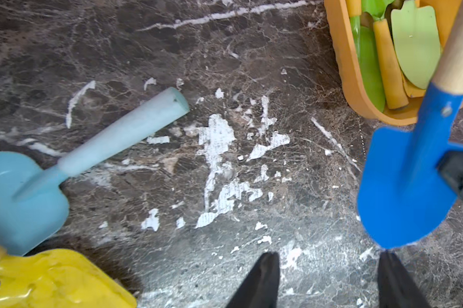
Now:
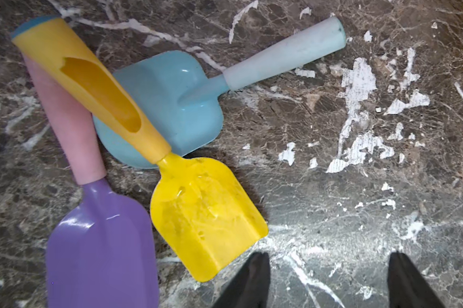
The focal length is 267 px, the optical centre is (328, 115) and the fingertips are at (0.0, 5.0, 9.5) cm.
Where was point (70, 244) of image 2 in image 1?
out of view
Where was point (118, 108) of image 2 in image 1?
out of view
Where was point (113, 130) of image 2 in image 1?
out of view
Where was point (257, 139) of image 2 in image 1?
[114, 214]
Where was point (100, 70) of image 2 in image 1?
out of view
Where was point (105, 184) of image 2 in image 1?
out of view
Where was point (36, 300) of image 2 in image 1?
out of view
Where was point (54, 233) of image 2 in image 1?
out of view
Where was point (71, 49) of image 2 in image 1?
out of view
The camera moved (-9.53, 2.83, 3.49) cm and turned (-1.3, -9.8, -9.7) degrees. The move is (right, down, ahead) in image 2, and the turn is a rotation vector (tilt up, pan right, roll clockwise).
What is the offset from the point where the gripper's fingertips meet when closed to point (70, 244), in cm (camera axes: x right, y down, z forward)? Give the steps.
Same point in image 1: out of view, so can't triangulate
Depth ≈ 19.3 cm
Right of the camera ≈ -18.7 cm
Down from the camera ≈ 8.8 cm
From the fingertips = (right, down, depth) − fingertips = (-18.7, 8.8, 19.3) − (0.0, 5.0, 9.5) = (-18.7, 3.8, 9.8) cm
Between the fingers? no
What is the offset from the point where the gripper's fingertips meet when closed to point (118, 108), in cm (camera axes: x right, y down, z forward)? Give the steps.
Same point in image 1: out of view, so can't triangulate
Depth ≈ 17.6 cm
Right of the camera = (x − centre x) × depth / focal length = (118 − 328) × 17.6 / 267 = -13.8 cm
Down from the camera = (y − centre y) × depth / focal length = (108 − 115) × 17.6 / 267 = -0.5 cm
From the fingertips = (right, down, depth) − fingertips = (-13.8, -0.5, 17.6) − (0.0, 5.0, 9.5) = (-13.8, -5.5, 8.1) cm
Between the fingers? no
